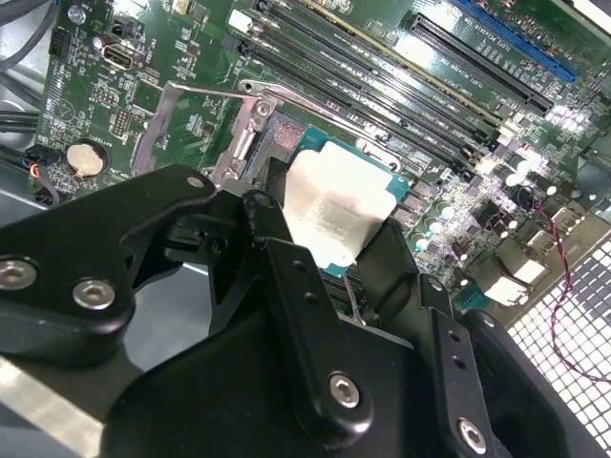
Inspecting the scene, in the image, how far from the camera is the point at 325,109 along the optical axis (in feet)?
0.681

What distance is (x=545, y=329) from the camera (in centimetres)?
24.3

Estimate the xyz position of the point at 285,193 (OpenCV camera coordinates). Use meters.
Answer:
(-0.007, -0.013, 0.141)

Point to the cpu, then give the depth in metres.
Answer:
[334, 202], 0.143 metres

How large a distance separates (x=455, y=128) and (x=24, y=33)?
241mm

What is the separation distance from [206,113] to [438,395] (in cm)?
18.5

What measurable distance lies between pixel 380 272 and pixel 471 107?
12.6 centimetres

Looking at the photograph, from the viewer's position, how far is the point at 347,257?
15.6 cm

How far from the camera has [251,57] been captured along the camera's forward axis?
194mm

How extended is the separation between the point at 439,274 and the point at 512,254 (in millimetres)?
49

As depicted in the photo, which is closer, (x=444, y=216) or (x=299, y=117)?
(x=299, y=117)

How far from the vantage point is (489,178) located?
0.758ft

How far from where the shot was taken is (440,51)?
0.192 m

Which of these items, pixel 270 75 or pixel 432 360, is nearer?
pixel 432 360

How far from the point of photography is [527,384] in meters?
0.093

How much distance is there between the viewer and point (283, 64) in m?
0.195

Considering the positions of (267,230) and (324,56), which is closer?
(267,230)

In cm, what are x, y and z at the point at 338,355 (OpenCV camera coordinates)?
(0.6, 2.3, 6.7)
